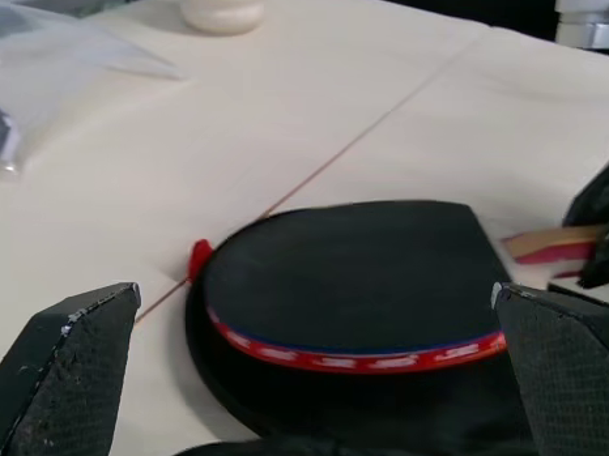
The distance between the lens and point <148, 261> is 29.0 centimeters.
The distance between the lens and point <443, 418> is 21.4 centimeters.
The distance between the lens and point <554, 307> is 8.3 centimeters.
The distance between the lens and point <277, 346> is 20.8 centimeters.
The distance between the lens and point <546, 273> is 23.3 centimeters.
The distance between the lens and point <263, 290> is 24.7 centimeters.
